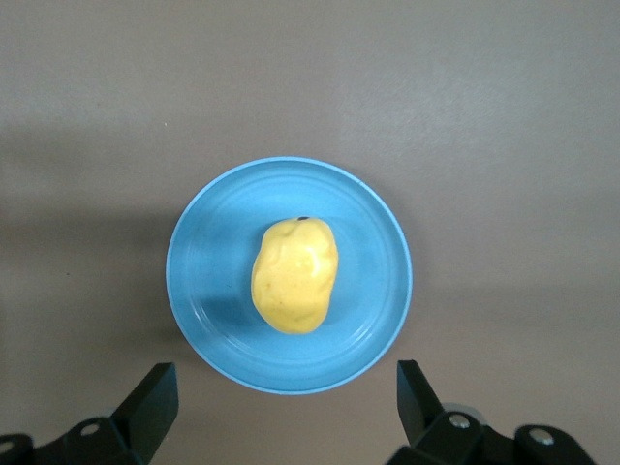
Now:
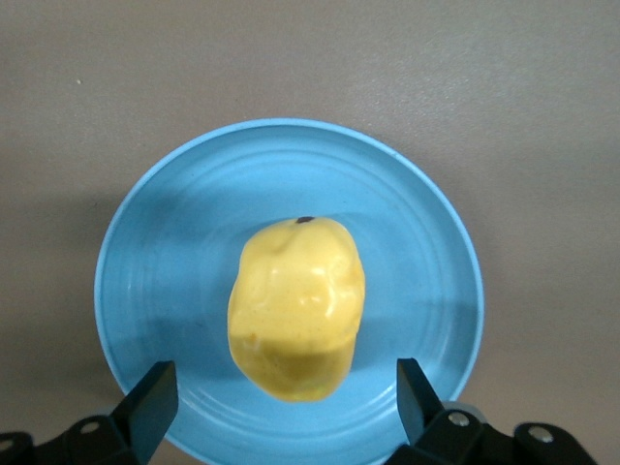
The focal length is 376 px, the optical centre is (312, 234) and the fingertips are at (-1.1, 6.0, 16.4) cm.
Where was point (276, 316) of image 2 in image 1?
[282, 273]
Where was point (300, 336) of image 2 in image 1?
[296, 285]
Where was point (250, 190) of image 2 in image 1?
[269, 200]
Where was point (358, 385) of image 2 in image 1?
[332, 332]
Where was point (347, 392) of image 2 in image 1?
[324, 336]
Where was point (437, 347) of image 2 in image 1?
[384, 307]
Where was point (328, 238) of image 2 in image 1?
[316, 229]
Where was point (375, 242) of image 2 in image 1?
[347, 236]
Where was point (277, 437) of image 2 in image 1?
[275, 365]
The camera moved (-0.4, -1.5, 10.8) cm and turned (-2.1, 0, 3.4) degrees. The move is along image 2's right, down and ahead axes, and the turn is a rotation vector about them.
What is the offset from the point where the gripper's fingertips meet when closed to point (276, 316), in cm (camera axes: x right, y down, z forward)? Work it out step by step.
Same point in image 1: (282, 273)
Lens distortion: small
Corrected for the turn = (282, 273) rotated by (2.1, 0, -3.4) degrees = (284, 261)
Disparity in y = 261 - 316 = -55 px
Pixels from centre = 261 - 234 = 27 px
Depth = (focal length × move down - pixels from centre × move ahead) / disparity = (376 × (-1.5) - 27 × 10.8) / (-55) = (-564 - 291.6) / (-55) = -855.6 / (-55) = 15.6 cm
Right of the camera = (x - centre x) × depth / focal length = (276 - 312) × 15.6 / 376 = -1.5 cm
Down from the camera = (y - centre y) × depth / focal length = (316 - 234) × 15.6 / 376 = 3.4 cm
Offset = (right, down, depth) - fingertips = (-1.5, 3.4, 15.6) - (-1.1, 6.0, 16.4) = (-0.4, -2.6, -0.8) cm
Between the fingers? no
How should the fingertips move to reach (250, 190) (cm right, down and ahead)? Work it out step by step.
Same point in image 1: (269, 200)
Lens distortion: small, but the shift is too small to rely on once the turn is undone
Depth by eye ≈ 19.0 cm
Right of the camera = (x - centre x) × depth / focal length = (250 - 312) × 19.0 / 376 = -3.1 cm
Down from the camera = (y - centre y) × depth / focal length = (190 - 234) × 19.0 / 376 = -2.2 cm
Offset = (right, down, depth) - fingertips = (-3.1, -2.2, 19.0) - (-1.1, 6.0, 16.4) = (-2.0, -8.2, 2.6) cm
Between the fingers? no
